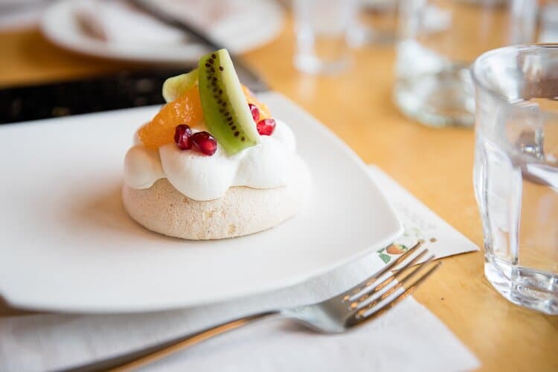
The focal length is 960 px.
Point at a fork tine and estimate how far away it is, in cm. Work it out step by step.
Position in the image: (393, 301)
Edge pixels: (347, 326), (441, 263)
Span in pixels = sqrt((441 - 347)**2 + (326 - 263)**2) = 113 px
Real span ~ 4.4 cm
Depth = focal length * real span / span in pixels = 960 * 4.4 / 113 = 37.4 cm
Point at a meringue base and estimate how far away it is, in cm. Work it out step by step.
Position in the image: (217, 210)
Edge pixels: (128, 213), (305, 203)
Span in pixels = sqrt((305 - 128)**2 + (213 - 203)**2) = 177 px
Real span ~ 7.6 cm
Depth = focal length * real span / span in pixels = 960 * 7.6 / 177 = 41.2 cm
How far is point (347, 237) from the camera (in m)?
0.40
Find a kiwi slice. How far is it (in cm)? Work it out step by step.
Position in the image: (225, 103)
Edge pixels: (210, 53), (240, 150)
Span in pixels = sqrt((240 - 210)**2 + (150 - 53)**2) = 102 px
Real span ~ 4.3 cm
Depth = focal length * real span / span in pixels = 960 * 4.3 / 102 = 40.5 cm
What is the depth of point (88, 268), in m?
0.38
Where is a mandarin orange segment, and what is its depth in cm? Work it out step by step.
Position in the image: (172, 119)
Edge pixels: (143, 143), (199, 97)
Span in pixels = sqrt((199 - 143)**2 + (143 - 97)**2) = 72 px
Real span ~ 3.1 cm
Depth = focal length * real span / span in pixels = 960 * 3.1 / 72 = 41.3 cm
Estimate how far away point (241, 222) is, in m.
0.41
